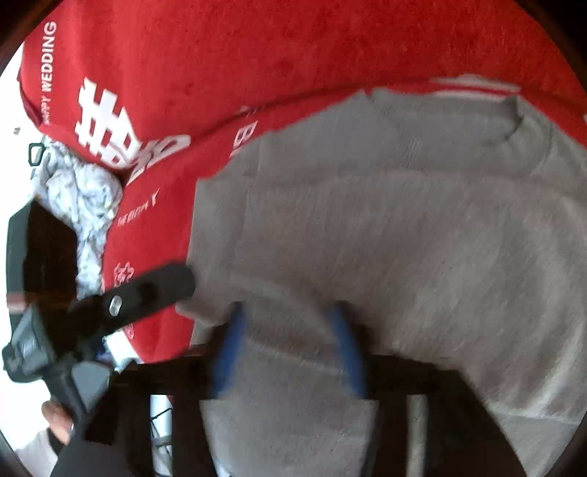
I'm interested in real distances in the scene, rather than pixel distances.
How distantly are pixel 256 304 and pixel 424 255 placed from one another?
12.2cm

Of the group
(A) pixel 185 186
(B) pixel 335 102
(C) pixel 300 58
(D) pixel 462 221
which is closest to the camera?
(D) pixel 462 221

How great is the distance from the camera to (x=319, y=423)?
120 millimetres

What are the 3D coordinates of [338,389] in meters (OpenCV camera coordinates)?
(0.029, 0.087, 0.120)

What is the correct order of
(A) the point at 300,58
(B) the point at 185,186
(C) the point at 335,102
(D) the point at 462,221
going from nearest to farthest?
(D) the point at 462,221 → (A) the point at 300,58 → (C) the point at 335,102 → (B) the point at 185,186

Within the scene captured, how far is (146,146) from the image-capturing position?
0.33 metres

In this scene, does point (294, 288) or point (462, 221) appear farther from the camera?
point (294, 288)

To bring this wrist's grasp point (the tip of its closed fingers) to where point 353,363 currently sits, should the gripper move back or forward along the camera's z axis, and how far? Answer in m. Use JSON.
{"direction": "back", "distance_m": 0.050}

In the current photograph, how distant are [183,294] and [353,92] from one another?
8.26 inches

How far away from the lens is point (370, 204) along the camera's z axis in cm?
13.5

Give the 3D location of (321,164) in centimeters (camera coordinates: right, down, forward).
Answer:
(2.2, -6.2, 16.0)

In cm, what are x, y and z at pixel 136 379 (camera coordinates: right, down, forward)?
(-5.8, 4.9, 6.1)

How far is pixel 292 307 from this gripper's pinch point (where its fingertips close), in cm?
2.3

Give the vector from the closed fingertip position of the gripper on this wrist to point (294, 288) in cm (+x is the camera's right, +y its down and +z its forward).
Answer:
(0.0, -1.0, 2.5)

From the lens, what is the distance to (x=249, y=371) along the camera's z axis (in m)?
0.16

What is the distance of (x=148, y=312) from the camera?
81mm

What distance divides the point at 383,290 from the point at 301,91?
19.7 centimetres

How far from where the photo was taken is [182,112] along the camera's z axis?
0.750 ft

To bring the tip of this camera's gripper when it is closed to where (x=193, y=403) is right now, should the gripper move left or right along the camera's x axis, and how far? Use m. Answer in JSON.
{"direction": "left", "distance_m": 0.033}

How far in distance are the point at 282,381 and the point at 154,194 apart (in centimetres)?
37.9

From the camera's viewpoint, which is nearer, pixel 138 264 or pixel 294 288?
pixel 294 288

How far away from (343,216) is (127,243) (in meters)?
0.50

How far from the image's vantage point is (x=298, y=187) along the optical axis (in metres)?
0.17

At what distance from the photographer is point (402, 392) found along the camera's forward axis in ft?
0.20

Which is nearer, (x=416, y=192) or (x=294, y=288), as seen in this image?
(x=416, y=192)

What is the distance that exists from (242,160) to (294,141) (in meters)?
0.07

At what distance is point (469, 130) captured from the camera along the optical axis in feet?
0.34
